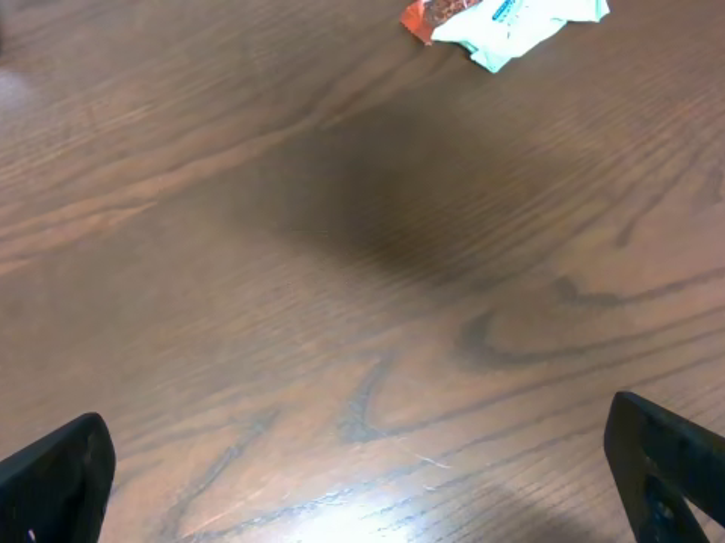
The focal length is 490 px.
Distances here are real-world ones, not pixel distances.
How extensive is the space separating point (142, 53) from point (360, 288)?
28.1cm

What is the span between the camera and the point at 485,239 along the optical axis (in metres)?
0.353

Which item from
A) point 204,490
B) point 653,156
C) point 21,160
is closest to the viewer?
point 204,490

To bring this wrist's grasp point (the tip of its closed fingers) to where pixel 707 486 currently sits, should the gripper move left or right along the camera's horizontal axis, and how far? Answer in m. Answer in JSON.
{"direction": "right", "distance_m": 0.052}

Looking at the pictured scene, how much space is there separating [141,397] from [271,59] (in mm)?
283

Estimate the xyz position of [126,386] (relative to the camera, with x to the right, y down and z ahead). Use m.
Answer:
(-0.167, 0.082, 0.341)

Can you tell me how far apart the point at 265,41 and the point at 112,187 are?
0.572 feet

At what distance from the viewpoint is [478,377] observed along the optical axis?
1.082ft

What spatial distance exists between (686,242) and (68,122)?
0.484 metres

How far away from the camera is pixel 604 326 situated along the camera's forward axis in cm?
33.3

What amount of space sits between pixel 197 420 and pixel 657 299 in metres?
0.324

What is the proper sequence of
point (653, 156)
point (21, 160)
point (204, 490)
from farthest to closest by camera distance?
point (21, 160), point (653, 156), point (204, 490)

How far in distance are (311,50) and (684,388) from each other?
368mm

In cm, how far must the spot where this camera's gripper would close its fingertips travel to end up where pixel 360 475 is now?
24.4

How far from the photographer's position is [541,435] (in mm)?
319

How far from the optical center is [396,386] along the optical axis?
33.1 cm

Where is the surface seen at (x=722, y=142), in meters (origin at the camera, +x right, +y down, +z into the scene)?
(0.261, -0.094, 0.360)

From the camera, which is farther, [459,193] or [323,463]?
[459,193]

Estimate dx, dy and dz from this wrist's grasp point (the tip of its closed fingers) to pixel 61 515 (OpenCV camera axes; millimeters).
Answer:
(-47, 7, -14)

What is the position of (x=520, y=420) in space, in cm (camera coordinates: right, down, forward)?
(10.2, 9.7, 32.2)

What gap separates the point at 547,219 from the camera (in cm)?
35.4

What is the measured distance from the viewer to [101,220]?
374mm

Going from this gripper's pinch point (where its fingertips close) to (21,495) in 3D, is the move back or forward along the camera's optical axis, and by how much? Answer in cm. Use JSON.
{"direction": "back", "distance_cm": 2.6}

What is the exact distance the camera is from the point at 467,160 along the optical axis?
0.369 m

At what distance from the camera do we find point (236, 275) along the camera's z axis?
1.170 feet

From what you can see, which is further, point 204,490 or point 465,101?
point 465,101
